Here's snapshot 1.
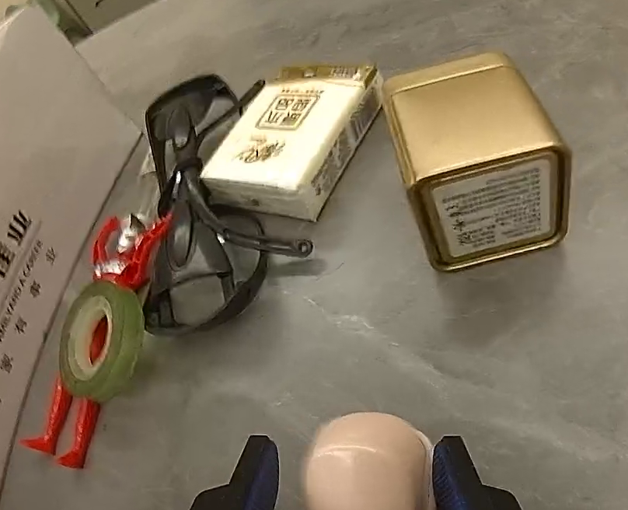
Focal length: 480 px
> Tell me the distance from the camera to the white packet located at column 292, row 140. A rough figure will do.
0.19 m
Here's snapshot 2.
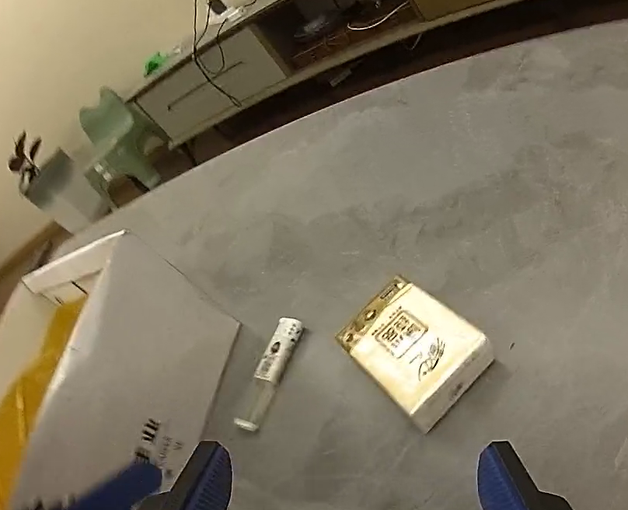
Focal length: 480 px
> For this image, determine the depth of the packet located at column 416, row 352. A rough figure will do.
0.23 m
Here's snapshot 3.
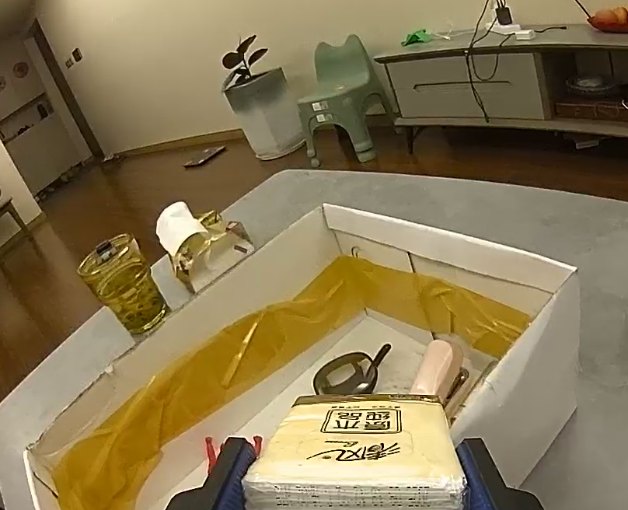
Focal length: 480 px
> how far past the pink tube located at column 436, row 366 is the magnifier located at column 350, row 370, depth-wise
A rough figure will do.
0.07 m
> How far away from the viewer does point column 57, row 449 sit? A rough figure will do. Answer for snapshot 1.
0.18 m
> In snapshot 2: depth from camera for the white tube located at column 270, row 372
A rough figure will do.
0.30 m
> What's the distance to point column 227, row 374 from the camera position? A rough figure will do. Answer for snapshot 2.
0.34 m
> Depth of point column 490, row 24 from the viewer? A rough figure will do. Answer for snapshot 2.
1.36 m
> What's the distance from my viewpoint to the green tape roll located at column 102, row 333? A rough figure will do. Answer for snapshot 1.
0.18 m
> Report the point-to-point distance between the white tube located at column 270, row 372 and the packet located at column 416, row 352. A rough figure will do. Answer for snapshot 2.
0.11 m
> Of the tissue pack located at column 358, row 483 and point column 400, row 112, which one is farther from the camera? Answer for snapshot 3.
point column 400, row 112
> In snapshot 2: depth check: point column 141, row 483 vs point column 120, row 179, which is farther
point column 120, row 179
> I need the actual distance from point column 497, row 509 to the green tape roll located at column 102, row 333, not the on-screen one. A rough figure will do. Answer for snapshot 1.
0.16 m
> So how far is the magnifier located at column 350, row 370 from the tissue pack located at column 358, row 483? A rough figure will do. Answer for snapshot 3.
0.29 m
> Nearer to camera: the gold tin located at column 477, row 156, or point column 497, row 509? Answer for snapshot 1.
point column 497, row 509
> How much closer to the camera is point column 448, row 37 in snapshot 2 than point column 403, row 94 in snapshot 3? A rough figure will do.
0.27 m
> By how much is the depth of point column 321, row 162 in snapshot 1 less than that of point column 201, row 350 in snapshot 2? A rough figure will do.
0.15 m
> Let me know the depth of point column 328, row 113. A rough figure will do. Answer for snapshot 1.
0.19 m
